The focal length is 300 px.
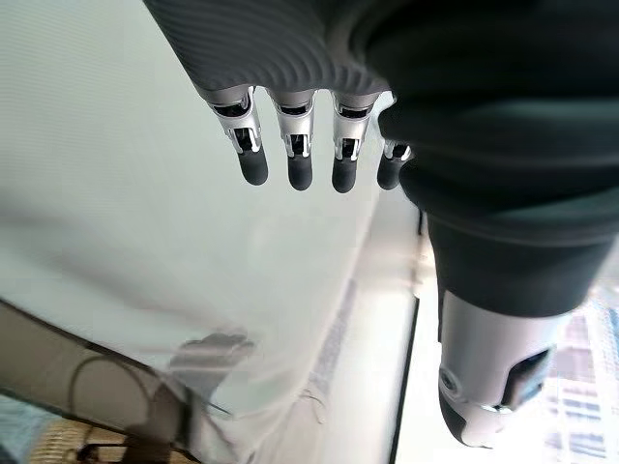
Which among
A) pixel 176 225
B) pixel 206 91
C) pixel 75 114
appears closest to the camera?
pixel 206 91

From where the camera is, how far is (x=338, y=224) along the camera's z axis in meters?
0.50

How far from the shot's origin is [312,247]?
453mm

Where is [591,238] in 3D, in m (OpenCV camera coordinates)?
(0.044, -0.002, 0.050)

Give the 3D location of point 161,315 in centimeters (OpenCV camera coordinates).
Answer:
(-17.7, 7.1, 34.2)

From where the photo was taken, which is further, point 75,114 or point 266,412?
point 266,412

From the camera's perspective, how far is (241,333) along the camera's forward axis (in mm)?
389

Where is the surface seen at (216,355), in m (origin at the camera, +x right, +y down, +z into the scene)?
(-0.132, 0.133, 0.392)

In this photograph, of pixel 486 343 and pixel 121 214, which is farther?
pixel 121 214

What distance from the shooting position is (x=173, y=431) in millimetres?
474

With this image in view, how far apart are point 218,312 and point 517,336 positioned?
1.132 ft

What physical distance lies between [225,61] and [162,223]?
251mm

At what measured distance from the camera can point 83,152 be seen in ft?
0.80

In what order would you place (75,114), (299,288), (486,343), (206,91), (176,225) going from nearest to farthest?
(486,343), (206,91), (75,114), (176,225), (299,288)

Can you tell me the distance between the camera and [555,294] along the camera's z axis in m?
0.06

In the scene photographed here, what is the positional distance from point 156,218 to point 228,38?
0.846 feet

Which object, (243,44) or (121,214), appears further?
(121,214)

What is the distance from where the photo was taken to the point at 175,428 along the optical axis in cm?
47.3

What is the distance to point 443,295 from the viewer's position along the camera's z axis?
7.0 cm

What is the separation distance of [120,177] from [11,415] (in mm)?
508

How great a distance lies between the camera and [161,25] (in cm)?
7.2

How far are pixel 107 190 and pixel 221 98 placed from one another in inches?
8.44

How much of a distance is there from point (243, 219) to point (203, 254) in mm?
60
